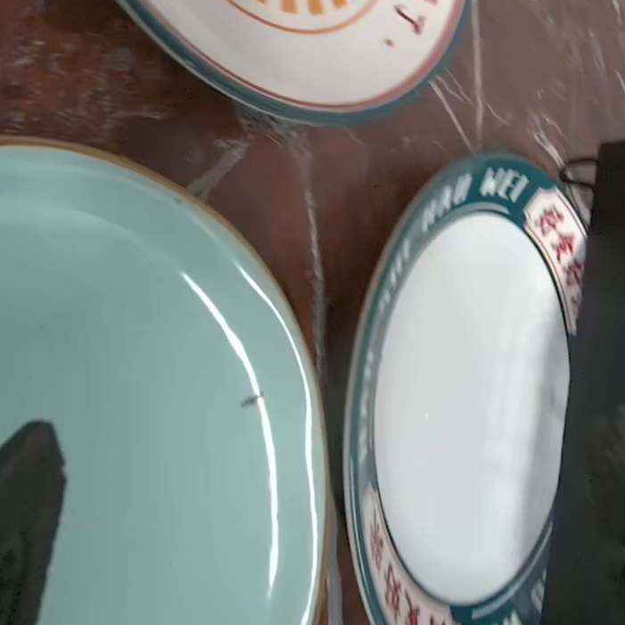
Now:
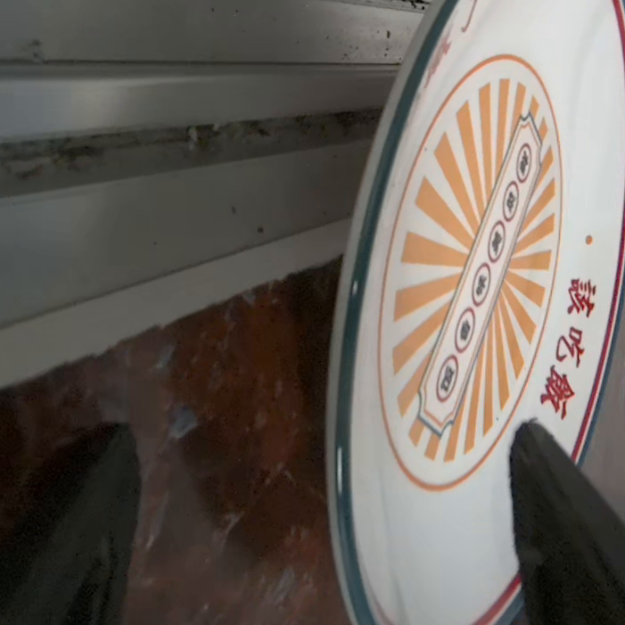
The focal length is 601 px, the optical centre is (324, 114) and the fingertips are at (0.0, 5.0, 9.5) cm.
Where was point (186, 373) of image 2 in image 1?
out of view
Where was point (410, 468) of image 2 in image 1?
[235, 0]
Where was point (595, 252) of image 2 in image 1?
out of view
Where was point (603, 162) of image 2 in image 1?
out of view
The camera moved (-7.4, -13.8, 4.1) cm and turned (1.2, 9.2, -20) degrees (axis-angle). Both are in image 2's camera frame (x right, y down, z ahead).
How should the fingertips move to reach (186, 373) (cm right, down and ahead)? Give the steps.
Same point in image 1: out of view, so can't triangulate
Estimated depth ~ 10.8 cm
Right of the camera ~ -2.5 cm
Down from the camera ~ 4.4 cm
Offset = (right, down, depth) - fingertips = (-2.5, 4.4, 10.8) - (0.0, 5.0, 9.5) = (-2.5, -0.6, 1.3) cm
Between the fingers? maybe
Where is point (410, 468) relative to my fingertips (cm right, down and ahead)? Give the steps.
Same point in image 1: (235, 0)
Lens distortion: small
Without the rotation = (235, 0) rotated by (-1.2, -9.2, 20) degrees = (180, -32)
Disparity in y = -32 - 468 = -500 px
Pixels from centre = -32 - 114 = -146 px
Depth = (focal length * move down - pixels from centre * move ahead) / disparity = (601 * (-13.8) - (-146) * 4.1) / (-500) = (-8293.8 - (-598.6)) / (-500) = -7695.2 / (-500) = 15.4 cm
Right of the camera ~ 2.2 cm
Down from the camera ~ 8.5 cm
Offset = (right, down, depth) - fingertips = (2.2, 8.5, 15.4) - (0.0, 5.0, 9.5) = (2.2, 3.5, 5.9) cm
Between the fingers? no
